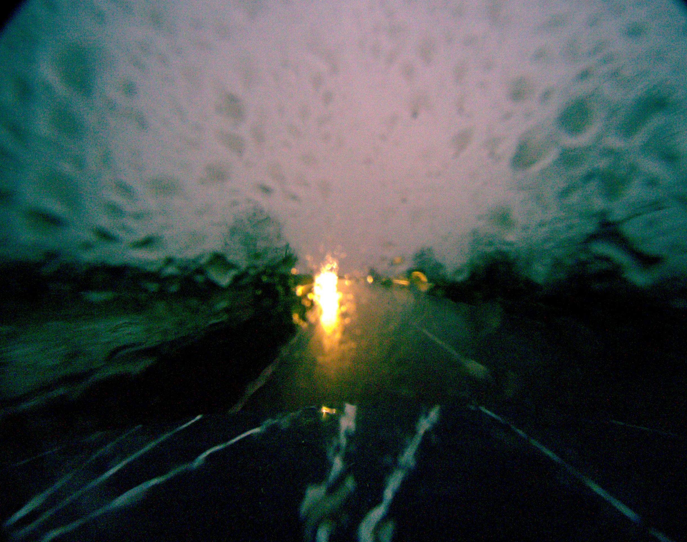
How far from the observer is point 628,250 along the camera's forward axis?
1940 cm

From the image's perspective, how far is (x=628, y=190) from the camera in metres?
21.0

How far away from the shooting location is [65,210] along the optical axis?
18.6 feet

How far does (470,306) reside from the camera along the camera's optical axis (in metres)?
11.4

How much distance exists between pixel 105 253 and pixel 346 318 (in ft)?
22.6

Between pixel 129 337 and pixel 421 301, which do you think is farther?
pixel 129 337

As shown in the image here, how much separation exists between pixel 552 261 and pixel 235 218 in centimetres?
4309

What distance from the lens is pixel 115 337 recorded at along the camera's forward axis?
17.1m

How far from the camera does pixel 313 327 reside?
829cm

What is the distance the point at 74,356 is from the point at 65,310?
98.6 ft

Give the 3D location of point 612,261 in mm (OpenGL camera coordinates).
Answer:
(21600, 789, -19648)

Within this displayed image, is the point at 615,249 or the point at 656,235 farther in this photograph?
the point at 615,249

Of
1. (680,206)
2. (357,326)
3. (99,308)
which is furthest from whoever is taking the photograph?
(99,308)

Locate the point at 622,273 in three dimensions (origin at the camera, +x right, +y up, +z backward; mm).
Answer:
(23205, -253, -20309)

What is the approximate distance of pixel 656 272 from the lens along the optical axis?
18.4 metres

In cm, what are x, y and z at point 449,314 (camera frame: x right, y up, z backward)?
(402, -164, -936)

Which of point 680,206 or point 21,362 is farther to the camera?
point 680,206

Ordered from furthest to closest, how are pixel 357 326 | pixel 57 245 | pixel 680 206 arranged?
1. pixel 680 206
2. pixel 57 245
3. pixel 357 326

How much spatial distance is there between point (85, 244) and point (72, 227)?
1.40 ft

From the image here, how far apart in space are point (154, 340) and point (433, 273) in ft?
106

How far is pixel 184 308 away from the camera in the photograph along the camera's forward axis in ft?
122

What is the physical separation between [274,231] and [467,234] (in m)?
15.5

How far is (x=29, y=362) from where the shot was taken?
1193cm
